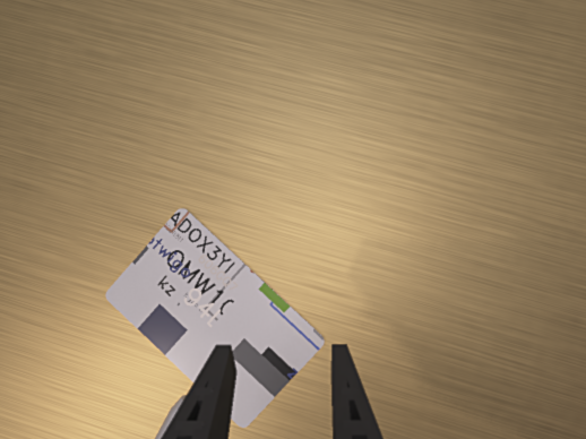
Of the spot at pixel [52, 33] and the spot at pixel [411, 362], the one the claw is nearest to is the spot at pixel [411, 362].
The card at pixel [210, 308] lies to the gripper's left.
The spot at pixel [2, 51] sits 19.1 cm from the gripper's fingertips.
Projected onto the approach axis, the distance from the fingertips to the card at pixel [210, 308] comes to 4.9 cm.
